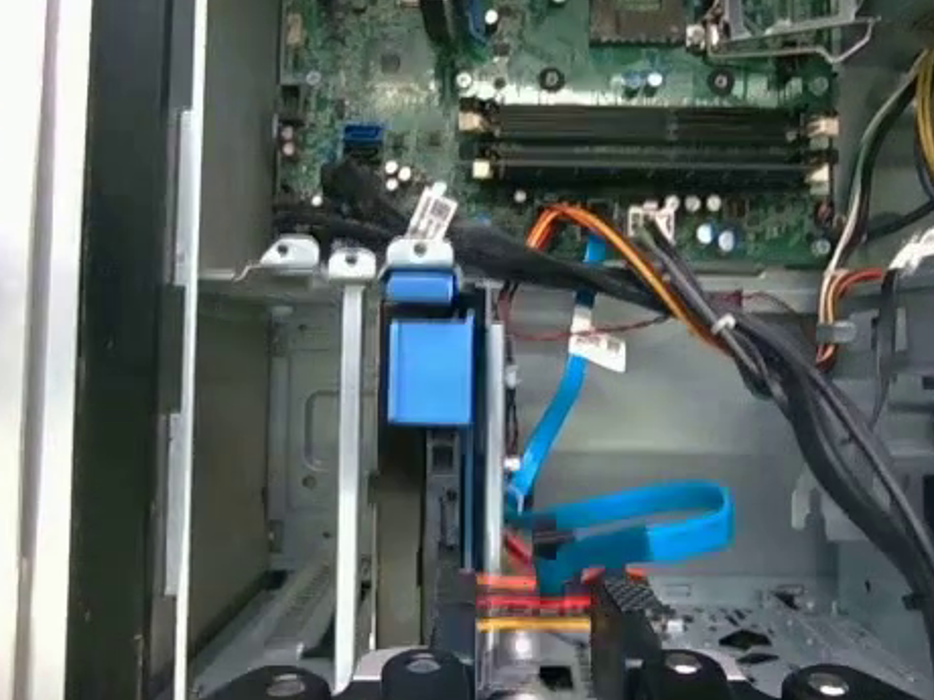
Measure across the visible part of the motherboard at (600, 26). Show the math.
Actual span ≈ 24.2 cm
Edge pixels: (284, 13), (844, 37)
Span in the image = √((844 - 284)² + (37 - 13)²) = 561 px
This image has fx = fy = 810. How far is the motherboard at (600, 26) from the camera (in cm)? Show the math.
Depth = focal length × actual span / span in the image = 810 × 24.2 / 561 = 34.9 cm
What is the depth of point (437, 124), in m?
0.35
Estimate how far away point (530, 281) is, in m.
0.29
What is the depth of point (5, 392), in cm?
37.0
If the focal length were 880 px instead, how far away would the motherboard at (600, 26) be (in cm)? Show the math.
Depth = focal length × actual span / span in the image = 880 × 24.2 / 561 = 38.0 cm
